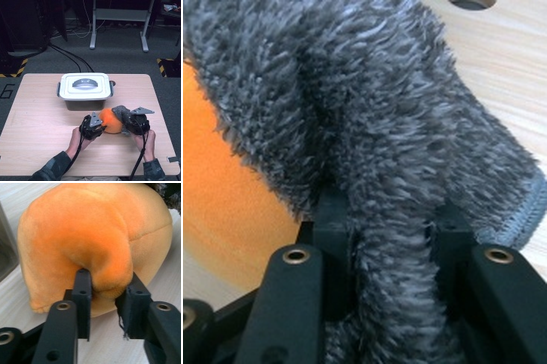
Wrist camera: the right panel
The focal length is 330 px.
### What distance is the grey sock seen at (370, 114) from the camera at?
about 7.4cm

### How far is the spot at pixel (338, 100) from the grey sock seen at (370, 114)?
about 0.8cm

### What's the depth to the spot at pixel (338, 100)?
about 7.5cm

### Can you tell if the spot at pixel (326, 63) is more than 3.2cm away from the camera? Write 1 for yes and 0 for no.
1

